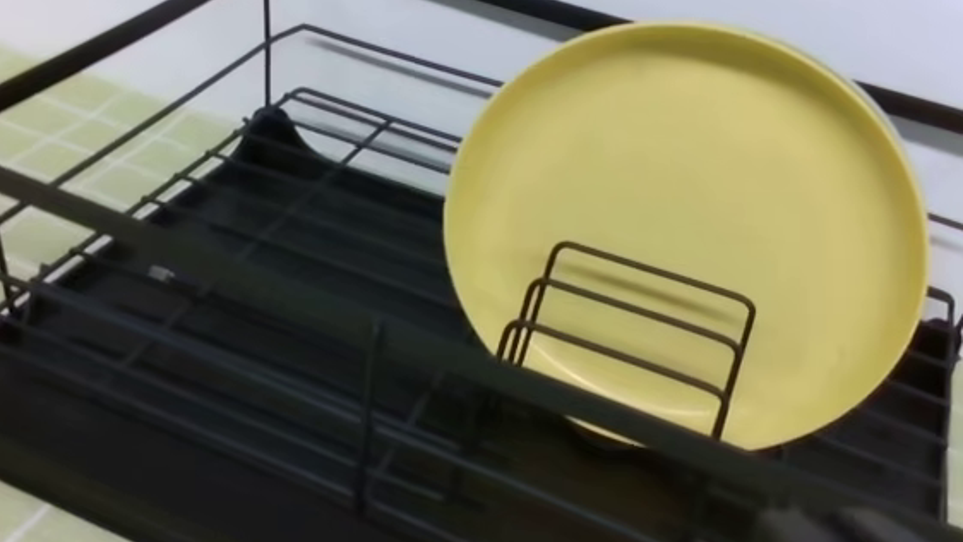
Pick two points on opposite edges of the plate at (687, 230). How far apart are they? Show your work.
Actual size ~ 18.6 cm
Edges: (468, 136), (920, 306)
Size in pixels = sqrt((920 - 468)**2 + (306 - 136)**2) = 483 px
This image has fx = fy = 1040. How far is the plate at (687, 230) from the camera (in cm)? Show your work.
Distance = focal length * actual size / size in pixels = 1040 * 18.6 / 483 = 40.0 cm
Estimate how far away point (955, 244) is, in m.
0.57
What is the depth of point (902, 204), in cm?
39.1
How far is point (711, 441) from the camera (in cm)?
31.1
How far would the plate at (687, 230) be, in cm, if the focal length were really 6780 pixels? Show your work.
Distance = focal length * actual size / size in pixels = 6780 * 18.6 / 483 = 261.1 cm
